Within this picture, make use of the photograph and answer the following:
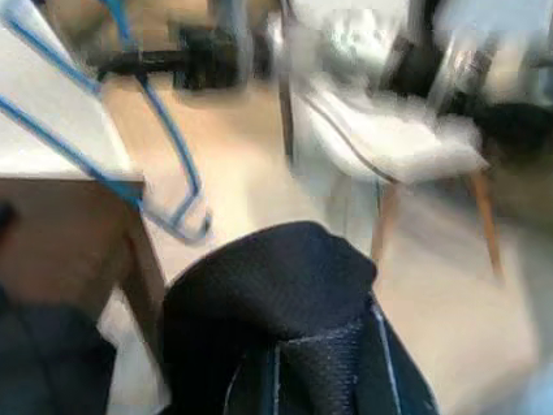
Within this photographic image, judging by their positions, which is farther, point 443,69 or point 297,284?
point 443,69

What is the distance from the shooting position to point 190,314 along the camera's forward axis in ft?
0.315

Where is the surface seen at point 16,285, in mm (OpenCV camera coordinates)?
(-239, 72, 483)

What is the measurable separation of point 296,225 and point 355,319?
1.9 cm

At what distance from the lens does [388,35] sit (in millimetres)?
397

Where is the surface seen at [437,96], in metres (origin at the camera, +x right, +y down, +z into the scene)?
(0.116, -0.080, 0.385)

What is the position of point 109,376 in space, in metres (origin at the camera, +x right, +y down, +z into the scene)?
(-0.142, 0.145, 0.449)

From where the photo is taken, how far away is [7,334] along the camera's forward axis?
42.6 cm

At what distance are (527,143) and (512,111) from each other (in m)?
0.028

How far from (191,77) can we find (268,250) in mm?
314

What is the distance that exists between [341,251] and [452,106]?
319 mm

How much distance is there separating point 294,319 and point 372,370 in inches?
0.53

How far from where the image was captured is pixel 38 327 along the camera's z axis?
1.430 feet

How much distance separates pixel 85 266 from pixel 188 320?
0.448m

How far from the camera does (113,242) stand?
1.793ft

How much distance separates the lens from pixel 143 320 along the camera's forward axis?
0.671 metres

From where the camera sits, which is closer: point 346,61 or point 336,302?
point 336,302

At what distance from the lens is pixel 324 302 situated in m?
0.083

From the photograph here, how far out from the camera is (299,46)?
40.6 centimetres

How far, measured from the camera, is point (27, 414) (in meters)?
0.375

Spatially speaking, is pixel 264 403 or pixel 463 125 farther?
pixel 463 125
